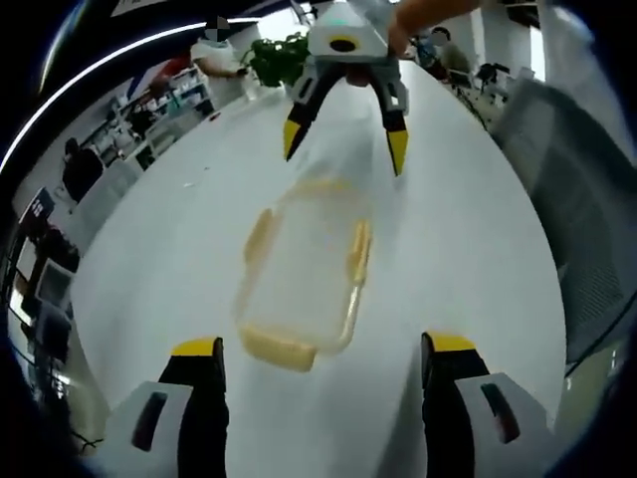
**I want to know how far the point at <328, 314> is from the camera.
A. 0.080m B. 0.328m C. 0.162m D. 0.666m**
C

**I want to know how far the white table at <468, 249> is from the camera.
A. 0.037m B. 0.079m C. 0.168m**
C

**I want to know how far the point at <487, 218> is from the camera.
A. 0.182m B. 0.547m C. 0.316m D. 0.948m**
A

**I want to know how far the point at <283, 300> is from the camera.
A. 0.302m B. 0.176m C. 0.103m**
B

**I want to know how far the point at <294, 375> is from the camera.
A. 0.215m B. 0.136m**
B

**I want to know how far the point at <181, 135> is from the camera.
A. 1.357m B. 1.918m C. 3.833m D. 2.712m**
B

